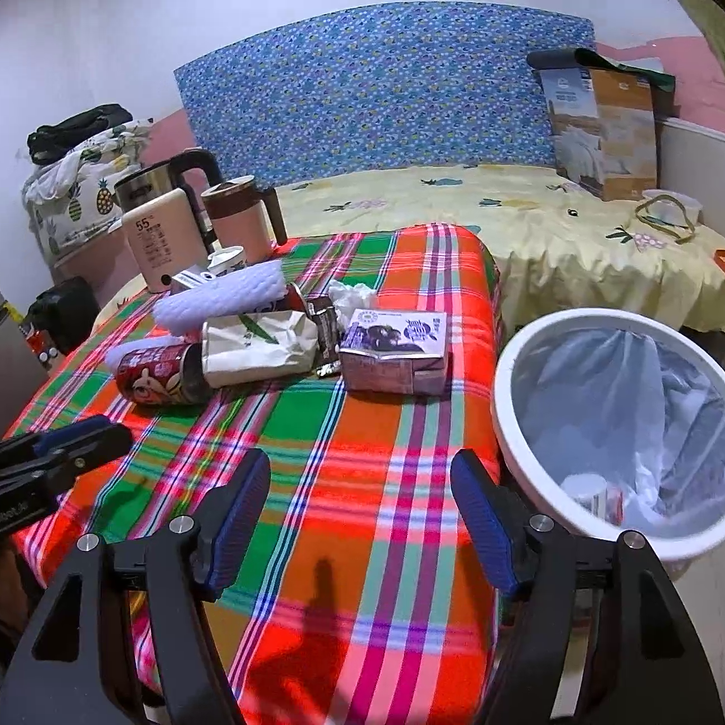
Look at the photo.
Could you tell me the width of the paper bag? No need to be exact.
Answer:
2 inches
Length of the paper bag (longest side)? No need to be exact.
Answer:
4 inches
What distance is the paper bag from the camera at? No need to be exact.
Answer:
10 inches
